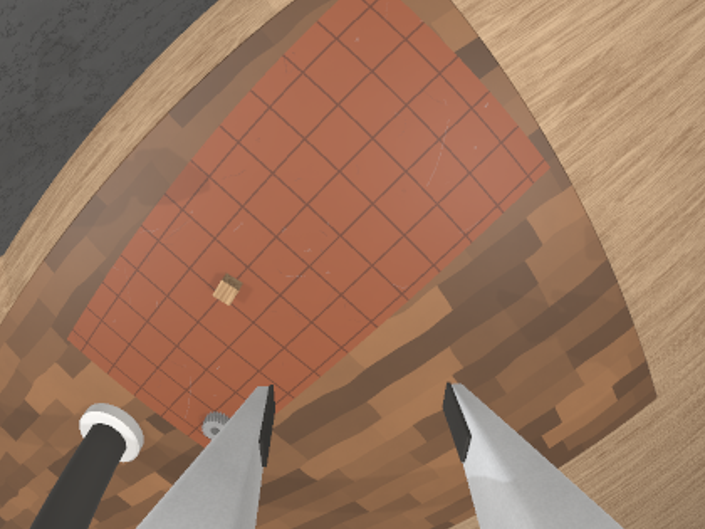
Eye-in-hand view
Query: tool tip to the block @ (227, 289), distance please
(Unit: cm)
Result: 29.5
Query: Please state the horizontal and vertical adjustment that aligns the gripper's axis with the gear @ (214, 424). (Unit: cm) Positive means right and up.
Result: -14.1, -25.0
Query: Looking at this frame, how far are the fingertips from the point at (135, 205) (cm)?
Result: 35.0
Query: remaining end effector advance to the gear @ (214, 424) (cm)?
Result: 26.6
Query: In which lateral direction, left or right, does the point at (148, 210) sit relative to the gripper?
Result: left
